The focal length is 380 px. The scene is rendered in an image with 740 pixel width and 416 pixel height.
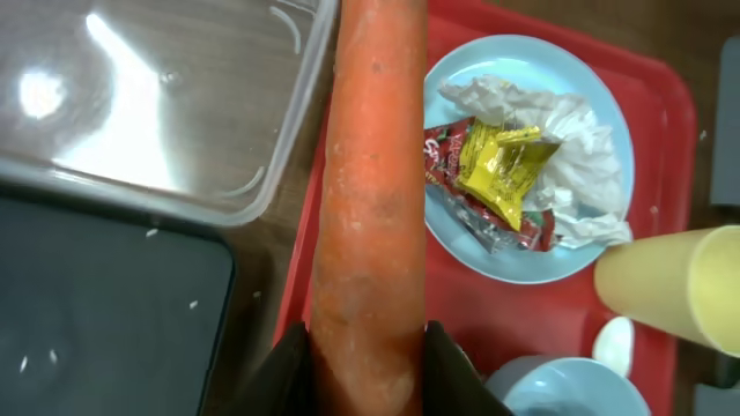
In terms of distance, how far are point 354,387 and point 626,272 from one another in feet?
0.846

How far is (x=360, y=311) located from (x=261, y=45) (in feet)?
0.808

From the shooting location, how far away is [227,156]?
258 millimetres

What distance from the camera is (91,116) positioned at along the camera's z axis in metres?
0.245

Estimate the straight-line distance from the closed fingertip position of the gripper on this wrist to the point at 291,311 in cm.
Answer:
16.0

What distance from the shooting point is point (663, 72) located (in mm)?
314

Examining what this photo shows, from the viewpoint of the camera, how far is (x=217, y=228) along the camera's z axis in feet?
0.828

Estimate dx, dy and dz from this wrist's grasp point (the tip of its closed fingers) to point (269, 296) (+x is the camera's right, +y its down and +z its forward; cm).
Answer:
(-6.7, 2.5, 15.9)

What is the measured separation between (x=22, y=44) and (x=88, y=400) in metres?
0.232

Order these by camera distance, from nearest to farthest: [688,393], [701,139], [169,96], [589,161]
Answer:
[589,161] < [169,96] < [688,393] < [701,139]

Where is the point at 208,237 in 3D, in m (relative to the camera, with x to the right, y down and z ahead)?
(-0.108, 0.019, 0.249)

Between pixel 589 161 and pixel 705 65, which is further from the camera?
pixel 705 65

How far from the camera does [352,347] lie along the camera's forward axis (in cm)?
8.0

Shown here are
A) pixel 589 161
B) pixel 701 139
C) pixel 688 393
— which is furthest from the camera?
pixel 701 139

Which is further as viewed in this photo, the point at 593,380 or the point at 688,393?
the point at 688,393

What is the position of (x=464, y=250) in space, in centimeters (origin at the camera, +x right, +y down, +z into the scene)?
(6.8, 3.0, 27.3)

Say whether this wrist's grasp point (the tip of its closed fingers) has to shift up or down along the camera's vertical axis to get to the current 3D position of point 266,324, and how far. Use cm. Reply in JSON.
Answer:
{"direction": "down", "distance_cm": 4.4}

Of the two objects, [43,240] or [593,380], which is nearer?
[43,240]

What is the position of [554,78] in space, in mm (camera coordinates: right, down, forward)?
(145, -103, 293)

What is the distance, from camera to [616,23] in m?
0.328

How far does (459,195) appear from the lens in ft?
0.807

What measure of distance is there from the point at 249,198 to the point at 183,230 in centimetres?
4.7

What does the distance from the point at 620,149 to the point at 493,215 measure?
13.1 centimetres

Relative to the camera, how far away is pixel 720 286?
0.225 m

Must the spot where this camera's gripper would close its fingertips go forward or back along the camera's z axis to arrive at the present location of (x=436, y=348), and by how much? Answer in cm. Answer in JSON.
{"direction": "back", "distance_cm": 1.9}

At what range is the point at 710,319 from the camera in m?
0.224

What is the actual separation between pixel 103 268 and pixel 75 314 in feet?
0.103
